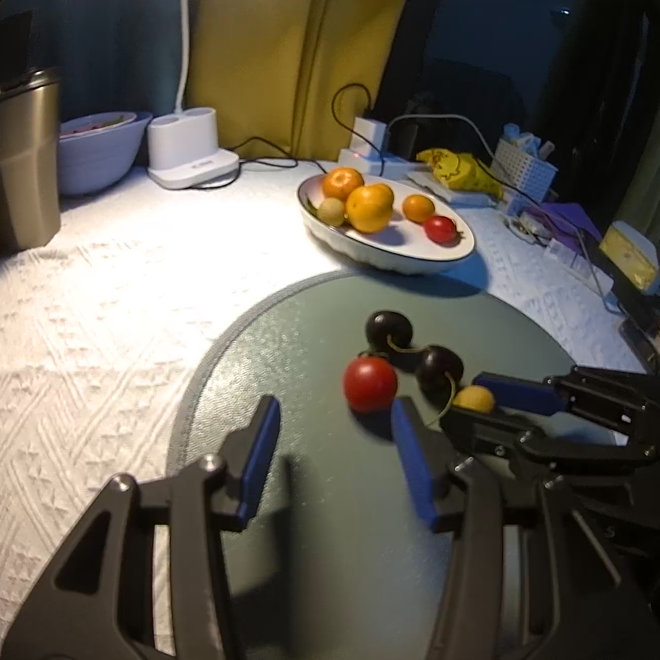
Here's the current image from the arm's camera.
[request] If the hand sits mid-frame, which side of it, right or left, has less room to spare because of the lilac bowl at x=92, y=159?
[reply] left
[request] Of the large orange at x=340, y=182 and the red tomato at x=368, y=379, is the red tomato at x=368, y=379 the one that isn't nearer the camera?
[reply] no
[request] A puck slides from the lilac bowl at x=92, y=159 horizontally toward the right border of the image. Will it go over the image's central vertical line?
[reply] yes
